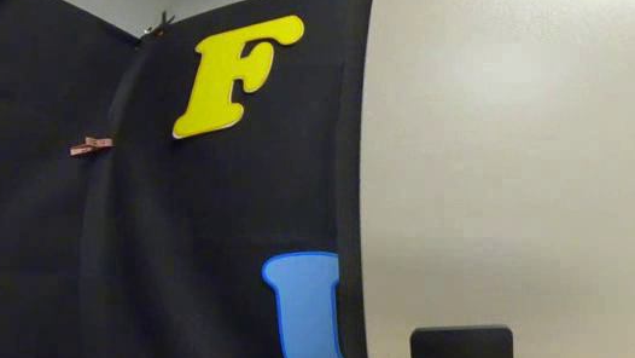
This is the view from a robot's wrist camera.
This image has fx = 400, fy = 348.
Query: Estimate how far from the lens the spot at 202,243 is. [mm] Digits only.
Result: 730
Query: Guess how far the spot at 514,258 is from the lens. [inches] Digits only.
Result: 5.4
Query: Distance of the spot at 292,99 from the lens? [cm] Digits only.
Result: 76.0
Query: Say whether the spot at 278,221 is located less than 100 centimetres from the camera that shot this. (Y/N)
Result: Y.
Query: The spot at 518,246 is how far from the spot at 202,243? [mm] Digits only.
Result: 671
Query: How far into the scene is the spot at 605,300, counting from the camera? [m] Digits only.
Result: 0.119
